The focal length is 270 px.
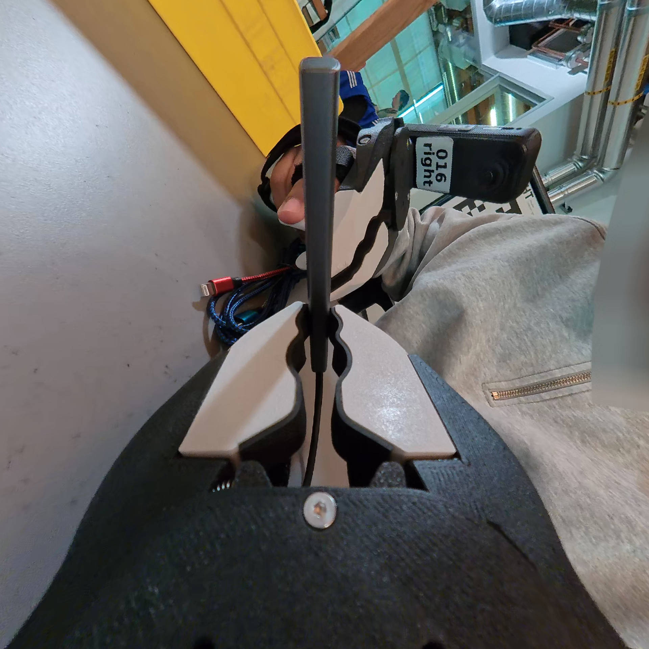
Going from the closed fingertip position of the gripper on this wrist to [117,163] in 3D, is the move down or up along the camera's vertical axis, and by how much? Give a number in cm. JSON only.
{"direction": "up", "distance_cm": 7.0}

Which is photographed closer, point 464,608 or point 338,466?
point 464,608

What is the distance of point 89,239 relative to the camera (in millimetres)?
107

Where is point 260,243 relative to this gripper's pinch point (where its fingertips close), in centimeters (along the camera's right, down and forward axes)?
(-5.2, -5.9, 8.5)

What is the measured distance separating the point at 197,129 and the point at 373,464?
262mm

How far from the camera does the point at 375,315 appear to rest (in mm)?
488

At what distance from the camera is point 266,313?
0.17 m

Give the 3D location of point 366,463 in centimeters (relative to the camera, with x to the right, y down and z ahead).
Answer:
(1.1, 3.6, 7.1)

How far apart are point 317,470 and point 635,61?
123.37 inches

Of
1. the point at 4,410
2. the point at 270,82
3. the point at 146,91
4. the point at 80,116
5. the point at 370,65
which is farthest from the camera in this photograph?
the point at 370,65

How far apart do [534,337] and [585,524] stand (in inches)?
6.04

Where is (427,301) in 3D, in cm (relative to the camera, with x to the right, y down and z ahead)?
(12.2, -2.7, 32.3)

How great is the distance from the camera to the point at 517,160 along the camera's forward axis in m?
0.17

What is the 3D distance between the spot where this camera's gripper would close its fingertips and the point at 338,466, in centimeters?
12.1

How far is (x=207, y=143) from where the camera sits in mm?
217

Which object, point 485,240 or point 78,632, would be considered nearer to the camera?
point 78,632

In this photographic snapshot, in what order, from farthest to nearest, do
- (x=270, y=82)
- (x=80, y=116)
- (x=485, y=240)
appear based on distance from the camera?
(x=485, y=240), (x=270, y=82), (x=80, y=116)

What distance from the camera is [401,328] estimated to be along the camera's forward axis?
0.33m

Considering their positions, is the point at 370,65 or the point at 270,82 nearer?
the point at 270,82

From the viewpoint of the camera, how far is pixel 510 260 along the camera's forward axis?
0.31 meters

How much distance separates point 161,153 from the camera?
0.16m

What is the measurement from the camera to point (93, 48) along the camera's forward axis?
0.15 m

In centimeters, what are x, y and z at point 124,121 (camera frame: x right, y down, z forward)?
(-10.9, -11.0, 14.8)

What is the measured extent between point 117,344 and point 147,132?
5.46 inches

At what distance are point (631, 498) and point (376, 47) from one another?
303.6 centimetres

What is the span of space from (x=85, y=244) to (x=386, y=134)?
0.17m

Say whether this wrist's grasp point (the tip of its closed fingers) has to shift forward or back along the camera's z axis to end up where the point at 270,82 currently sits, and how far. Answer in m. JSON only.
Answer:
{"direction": "forward", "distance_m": 0.123}
